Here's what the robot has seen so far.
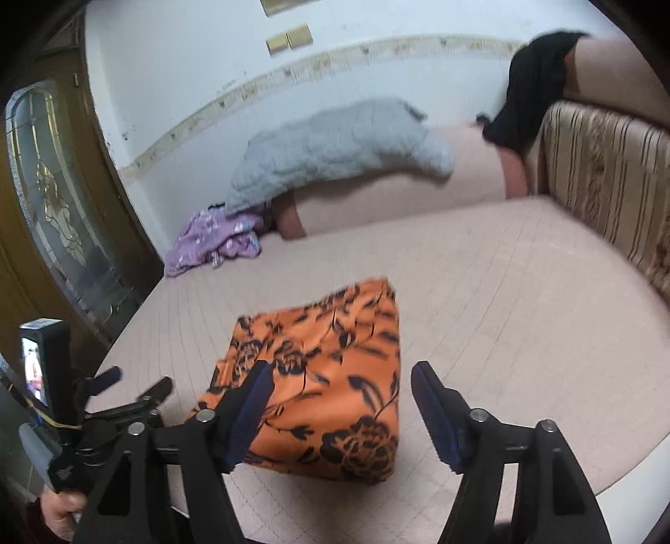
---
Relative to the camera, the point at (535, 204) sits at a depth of 0.550 metres.
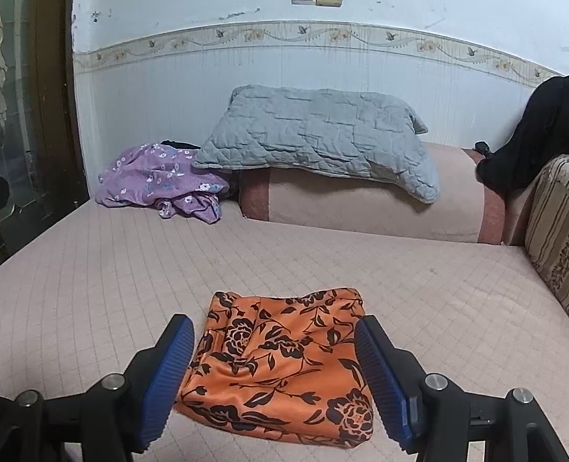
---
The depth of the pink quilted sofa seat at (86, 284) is 0.565 metres.
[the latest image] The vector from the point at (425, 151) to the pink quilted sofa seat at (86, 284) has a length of 0.912 metres.
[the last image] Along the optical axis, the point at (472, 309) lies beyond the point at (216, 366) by 0.215 metres.
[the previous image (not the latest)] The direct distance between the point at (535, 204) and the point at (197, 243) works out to 1.072 metres.
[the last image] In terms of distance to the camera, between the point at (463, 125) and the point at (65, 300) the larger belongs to the point at (463, 125).
